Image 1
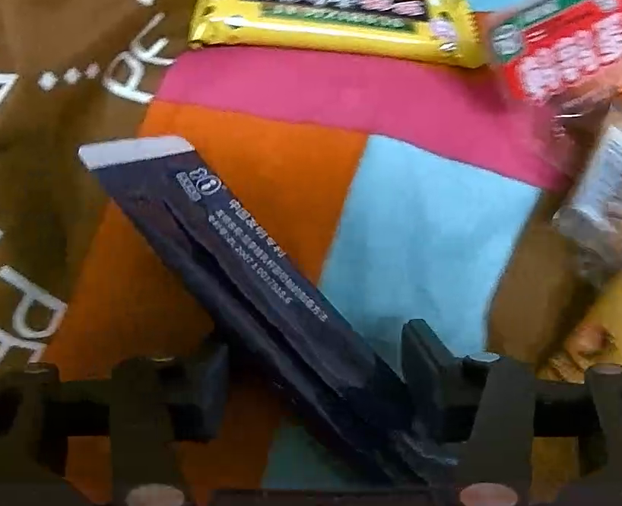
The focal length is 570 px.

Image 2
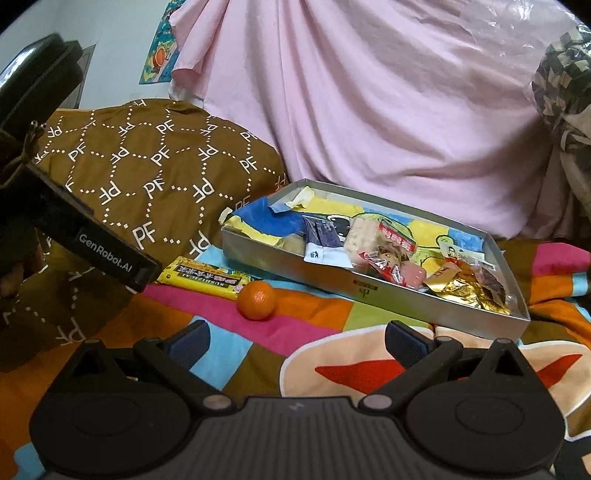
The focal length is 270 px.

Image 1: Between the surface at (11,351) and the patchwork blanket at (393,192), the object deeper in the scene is the patchwork blanket at (393,192).
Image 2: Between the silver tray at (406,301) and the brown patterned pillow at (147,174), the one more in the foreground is the silver tray.
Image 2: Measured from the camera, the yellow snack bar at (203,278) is 11.0 inches away.
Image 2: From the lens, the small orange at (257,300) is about 9.2 inches away.
